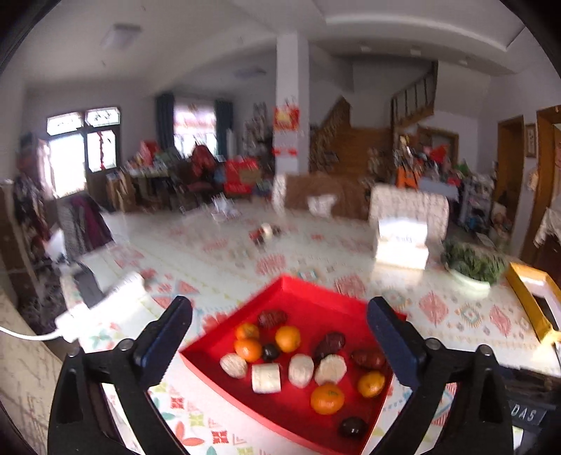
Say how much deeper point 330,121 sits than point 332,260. 321.1 centimetres
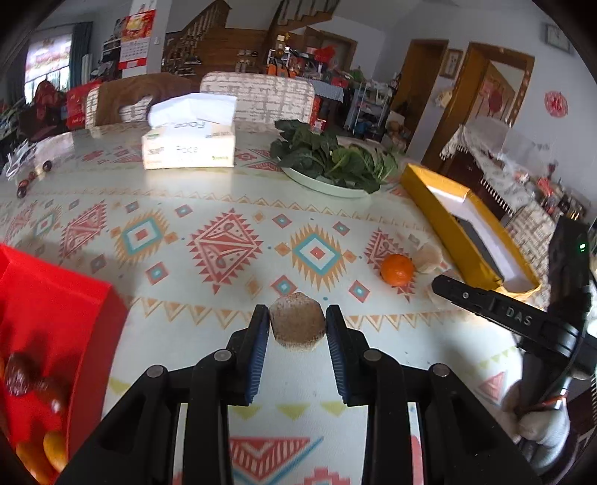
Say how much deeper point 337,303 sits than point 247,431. 8.7 centimetres
